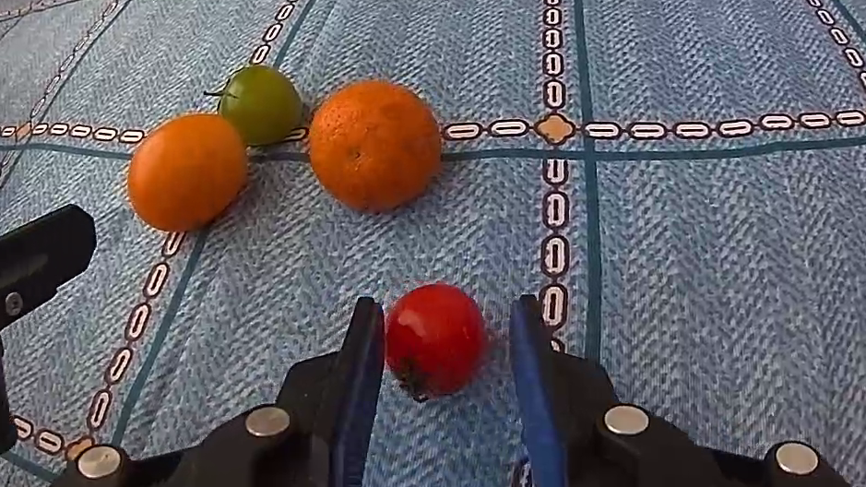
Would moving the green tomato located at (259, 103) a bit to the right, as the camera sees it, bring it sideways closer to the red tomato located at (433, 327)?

yes

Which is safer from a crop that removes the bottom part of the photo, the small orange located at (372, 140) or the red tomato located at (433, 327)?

the small orange

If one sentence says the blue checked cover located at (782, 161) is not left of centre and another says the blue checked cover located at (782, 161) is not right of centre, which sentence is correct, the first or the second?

the first

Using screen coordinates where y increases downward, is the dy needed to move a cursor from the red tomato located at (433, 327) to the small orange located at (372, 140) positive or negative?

negative

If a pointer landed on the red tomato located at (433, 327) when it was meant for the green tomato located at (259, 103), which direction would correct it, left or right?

left

